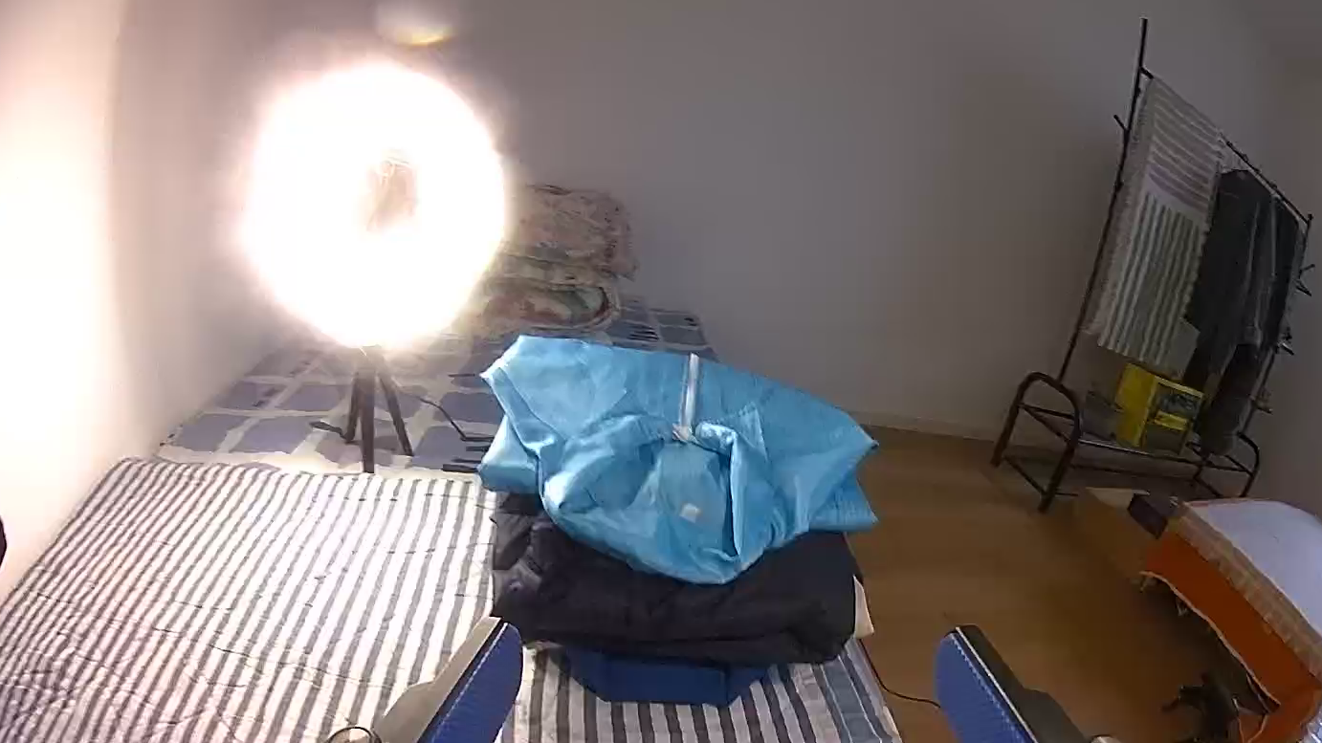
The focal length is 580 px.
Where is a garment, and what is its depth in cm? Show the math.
Pixel: (790, 610)
Edge pixels: (491, 565), (856, 609)
Apparent size = sqrt((856 - 491)**2 + (609 - 565)**2) = 368 px
Physical size ~ 28.4 cm
Distance from the camera = focal length * physical size / apparent size = 580 * 28.4 / 368 = 44.8 cm
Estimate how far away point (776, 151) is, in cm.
150.8
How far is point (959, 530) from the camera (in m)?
1.463
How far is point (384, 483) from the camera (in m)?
0.633
